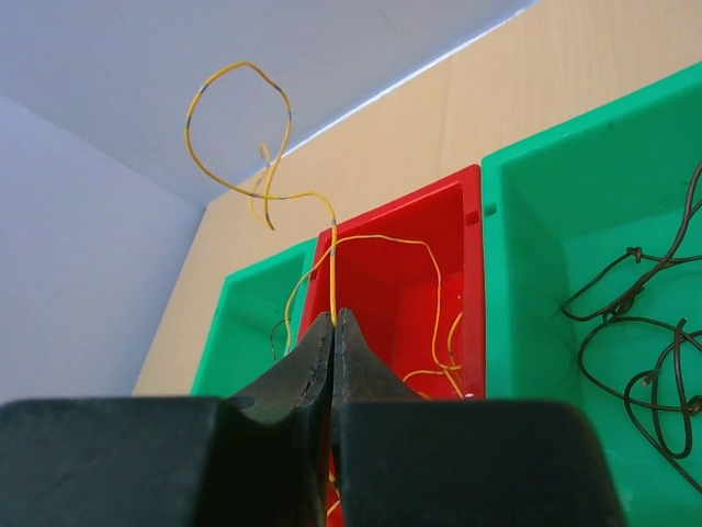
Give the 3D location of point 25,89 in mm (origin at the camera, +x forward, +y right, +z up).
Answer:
(611, -467, 253)

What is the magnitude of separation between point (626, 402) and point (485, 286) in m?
0.08

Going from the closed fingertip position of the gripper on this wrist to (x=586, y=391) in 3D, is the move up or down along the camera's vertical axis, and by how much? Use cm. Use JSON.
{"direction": "down", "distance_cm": 4.0}

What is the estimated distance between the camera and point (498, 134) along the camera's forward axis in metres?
0.33

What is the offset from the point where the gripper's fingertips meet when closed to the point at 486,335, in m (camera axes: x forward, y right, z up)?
(0.020, 0.057, -0.008)

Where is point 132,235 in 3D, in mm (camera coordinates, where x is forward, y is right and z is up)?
(716, -367, 52)

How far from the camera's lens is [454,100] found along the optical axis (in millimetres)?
394

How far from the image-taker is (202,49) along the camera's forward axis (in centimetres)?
49.9

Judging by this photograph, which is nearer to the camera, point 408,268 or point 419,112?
point 408,268

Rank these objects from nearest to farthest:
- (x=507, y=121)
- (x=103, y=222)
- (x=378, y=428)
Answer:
(x=378, y=428), (x=507, y=121), (x=103, y=222)

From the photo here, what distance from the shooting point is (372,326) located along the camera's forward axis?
29.0 centimetres

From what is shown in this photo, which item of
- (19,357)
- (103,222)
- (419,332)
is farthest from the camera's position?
(103,222)

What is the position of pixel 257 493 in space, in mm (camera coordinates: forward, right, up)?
(45, -10, -24)

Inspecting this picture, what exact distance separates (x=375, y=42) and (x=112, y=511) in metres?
0.49

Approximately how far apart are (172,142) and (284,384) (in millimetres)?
662

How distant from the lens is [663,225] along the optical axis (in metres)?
0.21

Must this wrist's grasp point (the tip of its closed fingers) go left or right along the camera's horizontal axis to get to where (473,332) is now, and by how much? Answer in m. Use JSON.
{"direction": "right", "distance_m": 0.053}

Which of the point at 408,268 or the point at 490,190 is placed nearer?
the point at 490,190

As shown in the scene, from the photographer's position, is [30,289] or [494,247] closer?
[494,247]

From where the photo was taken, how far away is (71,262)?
0.65 m

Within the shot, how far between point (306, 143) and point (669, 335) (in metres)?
0.49

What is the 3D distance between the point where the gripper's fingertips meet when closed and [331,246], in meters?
0.11

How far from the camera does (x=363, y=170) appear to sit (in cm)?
44.9

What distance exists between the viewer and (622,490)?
0.18m

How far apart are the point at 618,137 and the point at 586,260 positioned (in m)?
0.07

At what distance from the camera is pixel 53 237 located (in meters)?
0.64

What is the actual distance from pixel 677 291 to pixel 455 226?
0.11 meters
